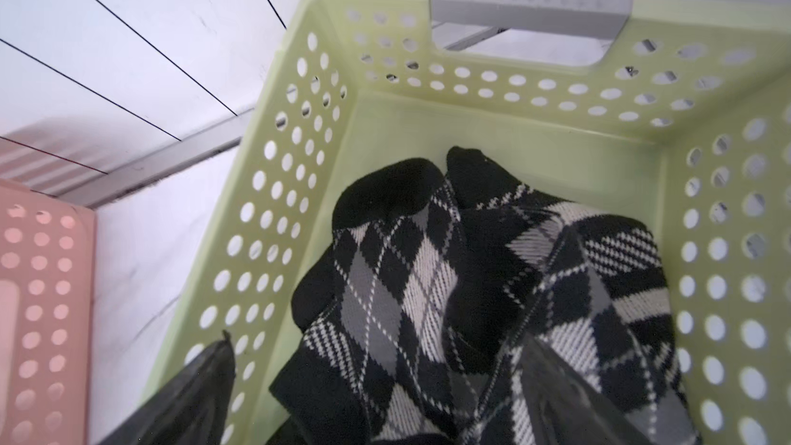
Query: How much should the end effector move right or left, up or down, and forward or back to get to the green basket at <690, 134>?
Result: Right 15.3 centimeters; up 3.4 centimeters; forward 8.7 centimeters
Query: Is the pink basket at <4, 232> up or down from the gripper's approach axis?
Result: Down
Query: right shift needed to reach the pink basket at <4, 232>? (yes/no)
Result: No
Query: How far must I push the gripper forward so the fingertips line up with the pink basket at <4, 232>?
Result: 9.4 centimeters
